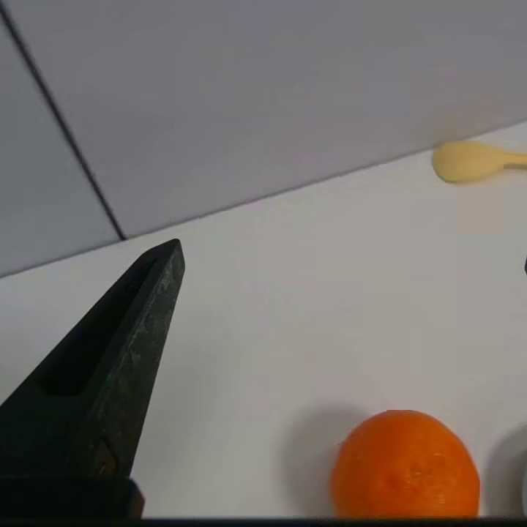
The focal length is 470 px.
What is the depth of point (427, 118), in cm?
37.0
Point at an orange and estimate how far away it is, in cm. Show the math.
Location: (405, 474)
Endpoints: (335, 464), (473, 464)
Size in pixels = 473 − 335 = 138 px
Physical size ≈ 7.0 cm
Distance = focal length × physical size ÷ size in pixels = 470 × 7.0 ÷ 138 = 23.8 cm
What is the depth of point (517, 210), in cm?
38.7
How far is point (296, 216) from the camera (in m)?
0.368
